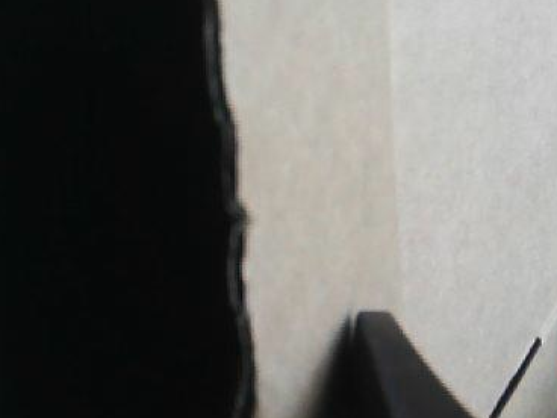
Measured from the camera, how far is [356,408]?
10.4 centimetres

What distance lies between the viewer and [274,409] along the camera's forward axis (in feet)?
0.321

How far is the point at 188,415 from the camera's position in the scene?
87 millimetres

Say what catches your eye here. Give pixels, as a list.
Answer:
- board (476,73)

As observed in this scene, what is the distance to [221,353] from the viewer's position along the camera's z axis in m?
0.092

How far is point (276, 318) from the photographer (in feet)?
0.320
